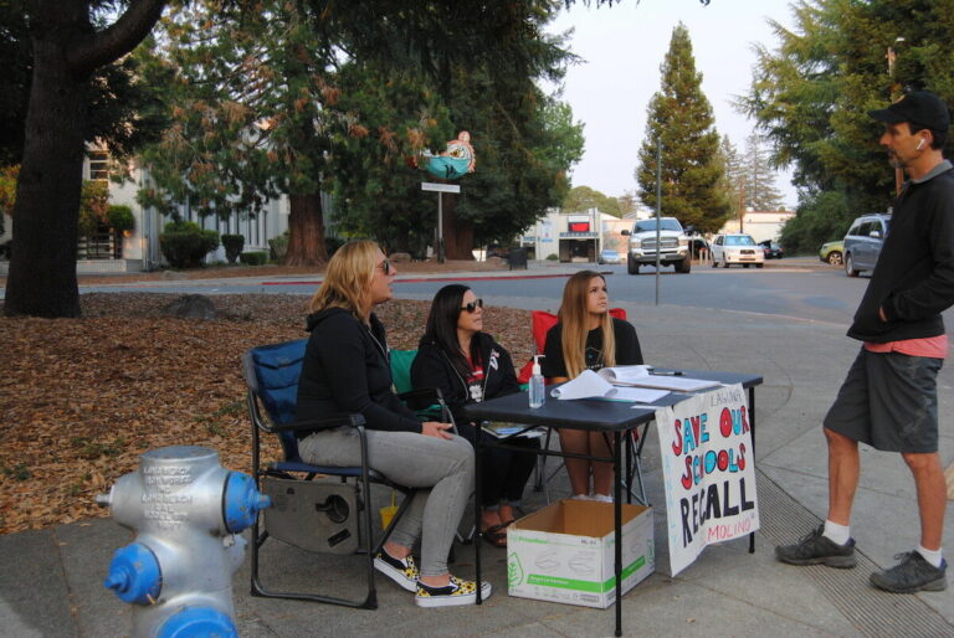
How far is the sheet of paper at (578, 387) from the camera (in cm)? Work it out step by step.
Opposite edges: (550, 392), (613, 387)
Actual size ≈ 27.0 cm
Size in the image = √((613 - 550)² + (392 - 387)²) = 63 px
Focal length ≈ 950 px
Depth = focal length × actual size / size in the image = 950 × 27.0 / 63 = 407.1 cm
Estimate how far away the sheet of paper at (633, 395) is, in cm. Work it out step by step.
Opposite edges: (604, 397), (670, 392)
Actual size ≈ 28.4 cm
Size in the image = √((670 - 604)² + (397 - 392)²) = 66 px
Depth = focal length × actual size / size in the image = 950 × 28.4 / 66 = 408.8 cm
